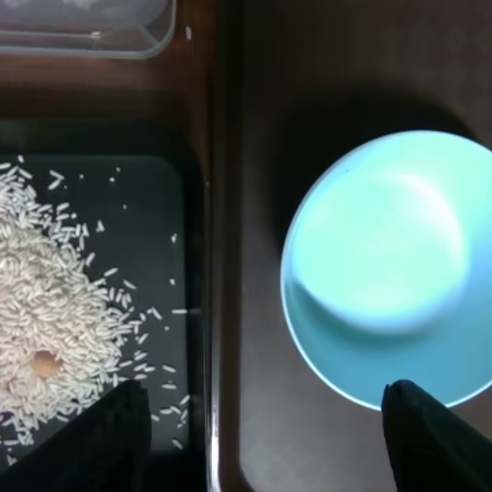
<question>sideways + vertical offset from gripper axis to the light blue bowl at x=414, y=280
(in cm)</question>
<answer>Move 8 cm right and 5 cm down.</answer>
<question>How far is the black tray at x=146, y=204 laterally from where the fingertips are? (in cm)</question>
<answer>My estimate is 6 cm left.</answer>
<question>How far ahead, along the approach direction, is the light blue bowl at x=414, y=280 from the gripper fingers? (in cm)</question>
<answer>I'd say 13 cm.</answer>
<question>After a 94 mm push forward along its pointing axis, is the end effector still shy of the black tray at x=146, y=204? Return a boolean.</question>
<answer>true</answer>
